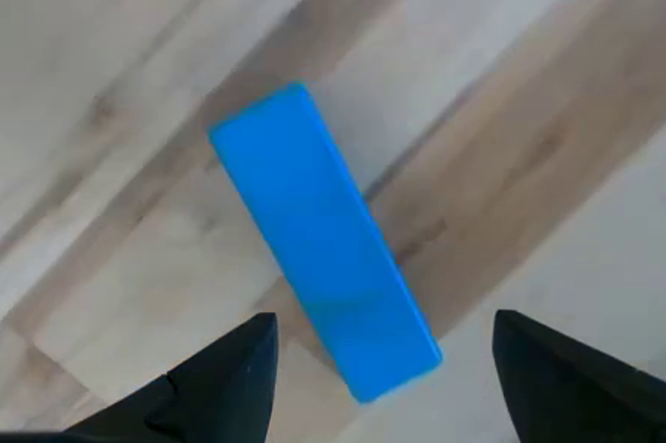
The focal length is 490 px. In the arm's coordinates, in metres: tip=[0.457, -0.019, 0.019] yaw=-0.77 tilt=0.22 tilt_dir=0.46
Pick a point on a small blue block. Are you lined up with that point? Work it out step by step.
Small blue block: pixel (272, 143)
Spot straight below the gripper: (385, 317)
Gap right in the image: about -0.026 m
Gap up in the image: about 0.041 m
Image right, in the arm's axes = (cos(yaw), sin(yaw)) = (cos(-0.77), sin(-0.77)) = (0.718, -0.696)
Image up, in the arm's axes = (-sin(yaw), cos(yaw)) = (0.696, 0.718)
Move = gap right * image right + gap up * image up = -0.026 * (0.718, -0.696) + 0.041 * (0.696, 0.718) = (0.010, 0.048) m
Target = tip + move = (0.457, -0.019) + (0.010, 0.048) = (0.467, 0.029) m
Length of the move = sqrt(0.010^2 + 0.048^2) = 0.049 m
Lined up (within 0.02 m)? 0.049 >= 0.02, so no
